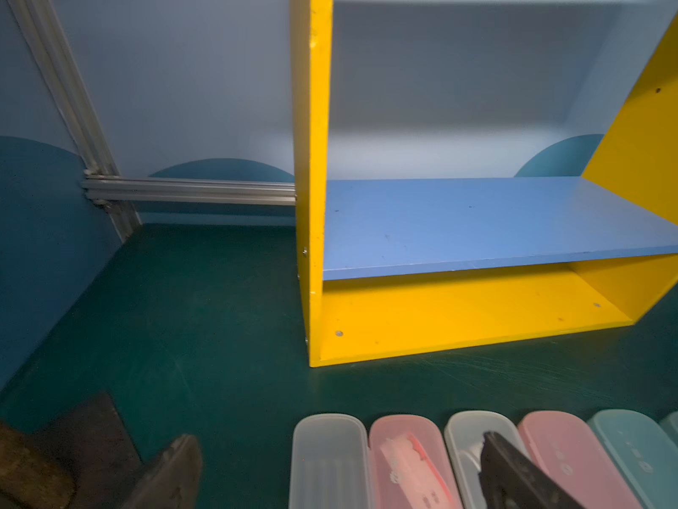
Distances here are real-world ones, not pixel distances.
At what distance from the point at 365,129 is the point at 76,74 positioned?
1.445 feet

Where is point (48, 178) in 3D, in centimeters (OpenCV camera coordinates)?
(-41.7, -10.1, 42.0)

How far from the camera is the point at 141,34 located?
0.422 meters

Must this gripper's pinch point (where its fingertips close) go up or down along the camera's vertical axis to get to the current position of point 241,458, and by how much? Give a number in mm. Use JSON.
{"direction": "down", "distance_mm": 129}

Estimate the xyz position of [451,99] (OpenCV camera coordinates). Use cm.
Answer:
(19.2, -24.4, 50.2)

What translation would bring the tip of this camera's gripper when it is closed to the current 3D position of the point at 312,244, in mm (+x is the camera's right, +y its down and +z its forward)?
(-23, -64, 151)

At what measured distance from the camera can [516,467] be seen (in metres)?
0.070

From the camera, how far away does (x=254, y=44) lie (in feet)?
1.436

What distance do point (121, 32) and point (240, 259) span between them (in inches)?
13.11

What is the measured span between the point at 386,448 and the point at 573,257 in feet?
0.919

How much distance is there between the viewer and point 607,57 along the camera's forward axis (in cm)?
49.0

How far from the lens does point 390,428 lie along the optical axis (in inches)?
11.18

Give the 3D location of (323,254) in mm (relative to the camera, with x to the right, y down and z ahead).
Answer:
(-15, 1, 273)

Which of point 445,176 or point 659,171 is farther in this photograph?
point 445,176

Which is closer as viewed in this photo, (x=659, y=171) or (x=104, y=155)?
(x=659, y=171)

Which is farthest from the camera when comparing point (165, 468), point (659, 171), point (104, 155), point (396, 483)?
point (104, 155)

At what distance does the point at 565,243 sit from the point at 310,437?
34.1 centimetres

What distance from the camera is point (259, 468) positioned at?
10.25 inches

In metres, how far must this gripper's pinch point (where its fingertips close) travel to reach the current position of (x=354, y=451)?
0.213

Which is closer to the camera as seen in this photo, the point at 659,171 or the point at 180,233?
the point at 659,171

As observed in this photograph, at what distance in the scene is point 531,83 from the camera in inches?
19.71

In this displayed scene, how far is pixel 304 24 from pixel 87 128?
0.467m

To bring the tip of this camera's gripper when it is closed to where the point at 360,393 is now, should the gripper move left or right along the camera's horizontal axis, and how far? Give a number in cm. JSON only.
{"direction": "right", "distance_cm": 2.5}

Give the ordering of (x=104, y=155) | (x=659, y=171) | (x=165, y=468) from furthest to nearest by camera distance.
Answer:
(x=104, y=155) > (x=659, y=171) > (x=165, y=468)

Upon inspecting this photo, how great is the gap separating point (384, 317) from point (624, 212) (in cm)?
36.4

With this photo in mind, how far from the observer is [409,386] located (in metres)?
0.333

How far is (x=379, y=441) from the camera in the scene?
0.893 ft
